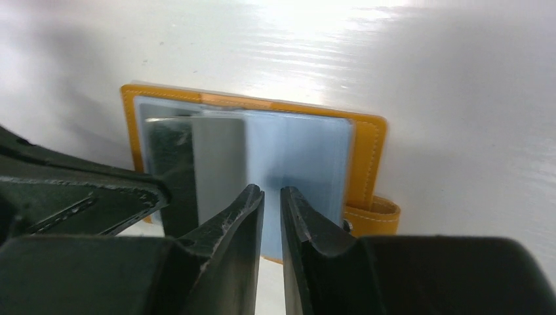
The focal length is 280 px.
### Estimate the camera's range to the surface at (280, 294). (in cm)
20.4

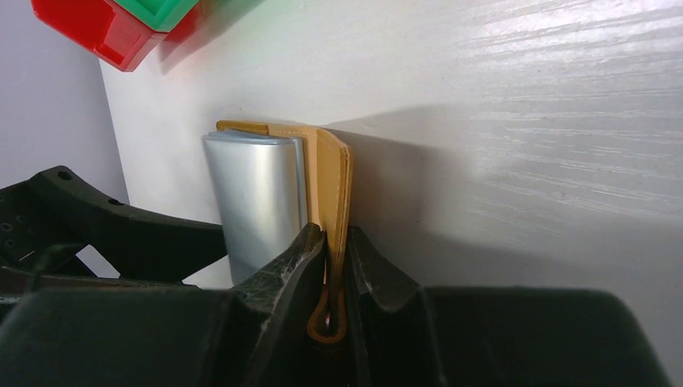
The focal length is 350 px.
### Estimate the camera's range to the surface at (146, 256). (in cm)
21.6

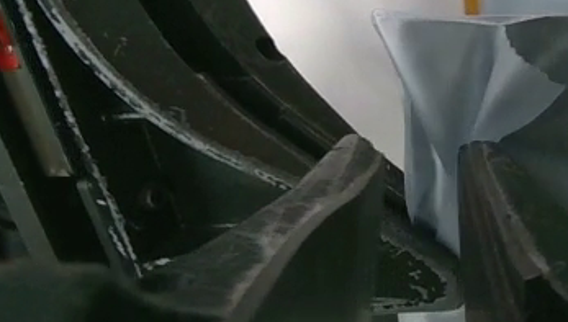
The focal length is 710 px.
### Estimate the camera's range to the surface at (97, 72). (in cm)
17.1

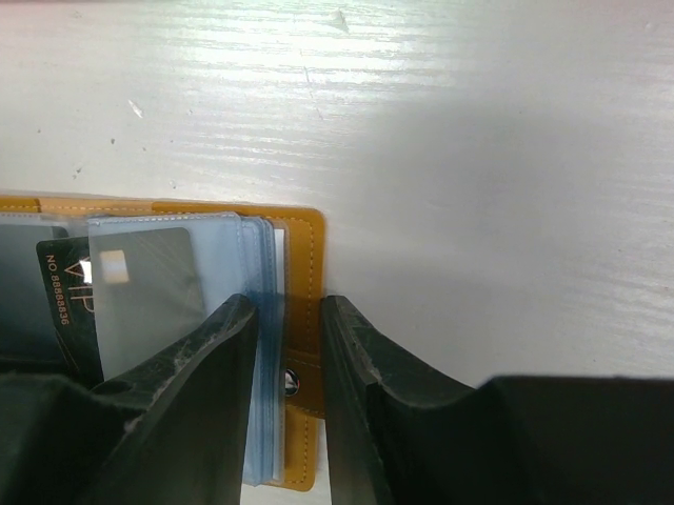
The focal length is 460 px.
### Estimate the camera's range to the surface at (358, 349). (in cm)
9.5

